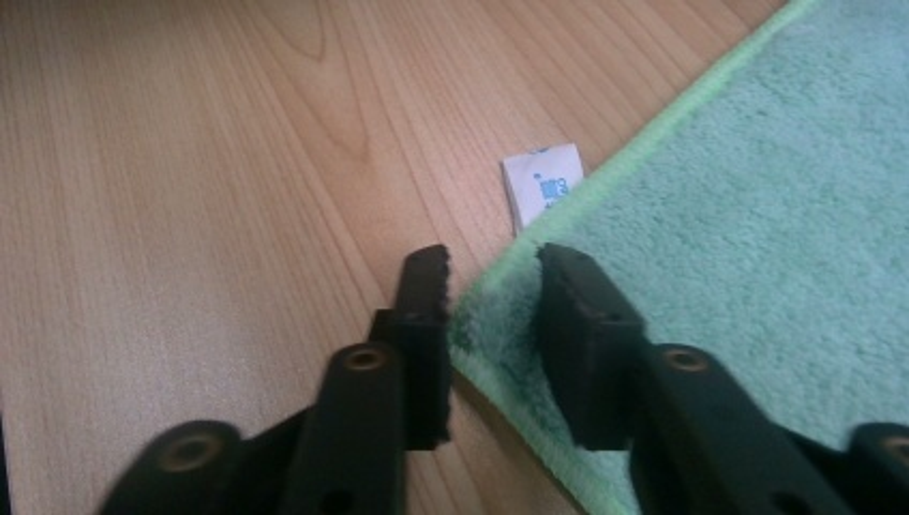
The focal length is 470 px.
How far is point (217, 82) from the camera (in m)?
0.140
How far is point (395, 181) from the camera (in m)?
0.127
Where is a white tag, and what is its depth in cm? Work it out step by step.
Location: (543, 172)
Endpoints: (510, 194), (579, 180)
Span in pixels = sqrt((579 - 510)^2 + (194 - 180)^2) = 70 px
Physical span ≈ 2.0 cm
Distance = focal length * physical span / span in pixels = 470 * 2.0 / 70 = 13.4 cm
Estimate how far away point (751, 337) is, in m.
0.111
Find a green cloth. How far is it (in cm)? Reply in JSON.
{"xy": [736, 219], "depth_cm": 12.3}
